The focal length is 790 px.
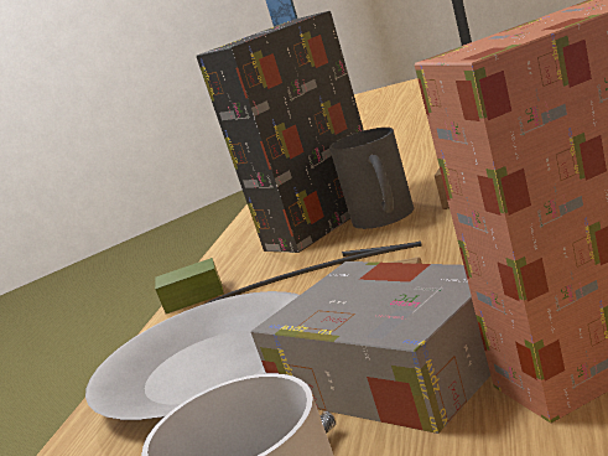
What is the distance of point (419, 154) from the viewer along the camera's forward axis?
43.39 inches

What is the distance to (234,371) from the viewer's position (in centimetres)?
63.0

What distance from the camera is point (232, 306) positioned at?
0.73 meters

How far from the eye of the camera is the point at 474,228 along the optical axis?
0.44m

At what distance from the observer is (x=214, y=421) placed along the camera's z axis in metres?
0.45

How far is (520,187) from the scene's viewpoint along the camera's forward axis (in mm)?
407

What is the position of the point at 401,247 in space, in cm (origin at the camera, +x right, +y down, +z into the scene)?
(9.6, 1.9, 77.6)

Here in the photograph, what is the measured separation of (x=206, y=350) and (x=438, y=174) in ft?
1.05

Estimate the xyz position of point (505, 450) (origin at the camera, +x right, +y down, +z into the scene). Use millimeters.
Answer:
(114, 126, 436)

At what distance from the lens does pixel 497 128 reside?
0.40 m

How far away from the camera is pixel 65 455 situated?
0.59 metres

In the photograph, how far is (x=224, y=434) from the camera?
0.45 metres

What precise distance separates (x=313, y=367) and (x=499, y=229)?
171 mm

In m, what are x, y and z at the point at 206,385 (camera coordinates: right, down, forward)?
(-0.077, 0.124, 0.620)
